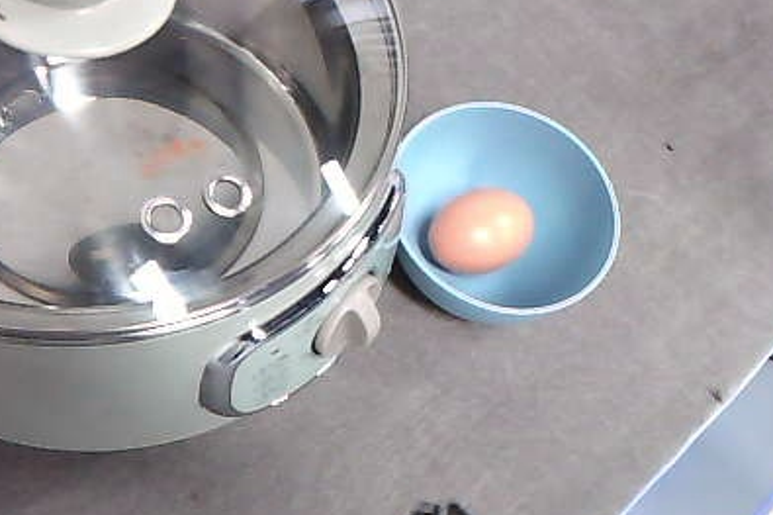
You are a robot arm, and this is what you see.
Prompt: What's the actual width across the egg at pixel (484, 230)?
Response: roughly 6 centimetres

